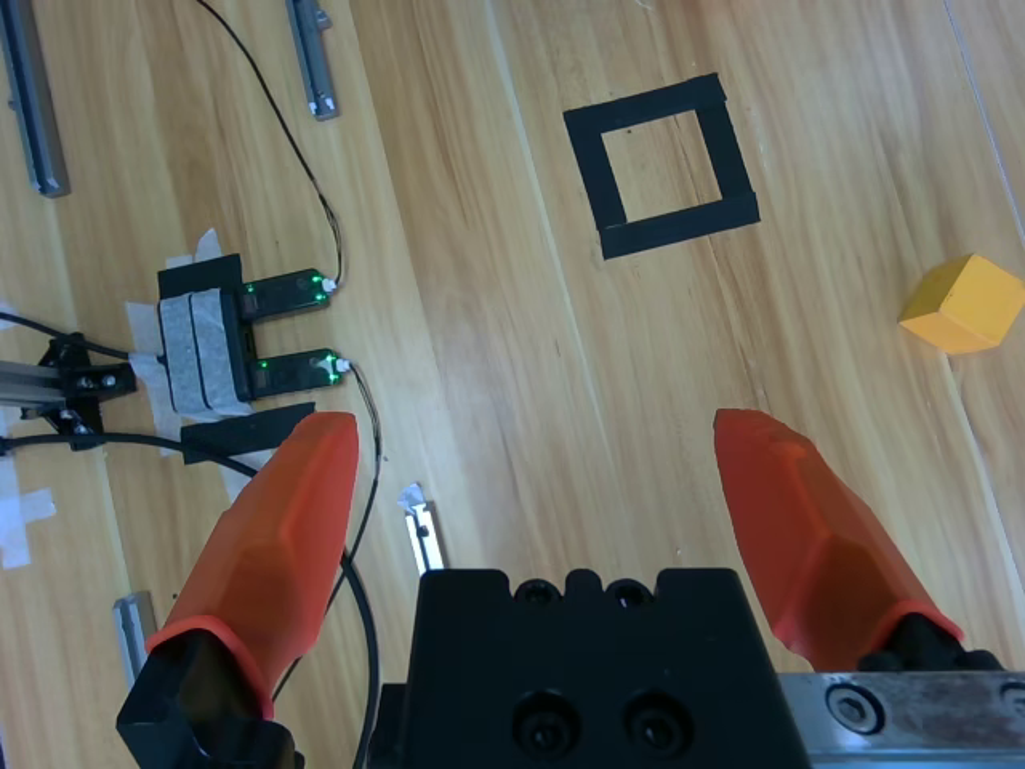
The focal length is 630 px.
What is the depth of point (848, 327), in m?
0.388
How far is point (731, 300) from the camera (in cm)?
39.2
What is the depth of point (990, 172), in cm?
39.0
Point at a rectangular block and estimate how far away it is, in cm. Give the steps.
Position in the image: (963, 306)
Edge pixels: (940, 347), (991, 261)
Size in pixels = √((991 - 940)² + (347 - 261)²) = 100 px
True size ≈ 5.4 cm
Distance from the camera = focal length · true size / size in pixels = 630 · 5.4 / 100 = 34.0 cm
